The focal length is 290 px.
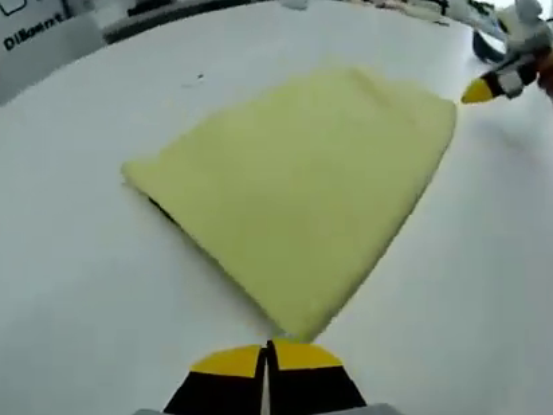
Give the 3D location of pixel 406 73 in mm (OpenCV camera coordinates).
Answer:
(232, -236, 427)

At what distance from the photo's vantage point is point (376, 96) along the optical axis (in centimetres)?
34.6

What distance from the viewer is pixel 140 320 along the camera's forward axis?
0.520 ft

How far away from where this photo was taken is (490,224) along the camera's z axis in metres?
0.209

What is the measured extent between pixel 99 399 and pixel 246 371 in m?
0.118

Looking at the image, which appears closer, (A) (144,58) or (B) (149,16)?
(A) (144,58)

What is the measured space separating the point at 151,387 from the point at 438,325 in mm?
184

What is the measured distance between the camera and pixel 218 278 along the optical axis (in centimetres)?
18.1

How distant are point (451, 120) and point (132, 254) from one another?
0.403m

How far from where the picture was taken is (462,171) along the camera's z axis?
0.840 feet

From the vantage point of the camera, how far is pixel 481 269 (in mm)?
181

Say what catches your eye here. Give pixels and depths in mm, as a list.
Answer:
- white table [58, 294]: 164 mm
- pale yellow garment [298, 181]: 235 mm

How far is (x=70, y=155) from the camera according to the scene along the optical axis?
0.928ft

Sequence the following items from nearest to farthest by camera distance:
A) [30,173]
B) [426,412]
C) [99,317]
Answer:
[426,412] → [99,317] → [30,173]

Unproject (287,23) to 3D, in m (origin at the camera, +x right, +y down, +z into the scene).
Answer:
(0.042, -0.504, 0.666)

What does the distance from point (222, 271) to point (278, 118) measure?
0.185m

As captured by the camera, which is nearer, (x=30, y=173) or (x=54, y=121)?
(x=30, y=173)

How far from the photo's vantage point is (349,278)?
180 mm
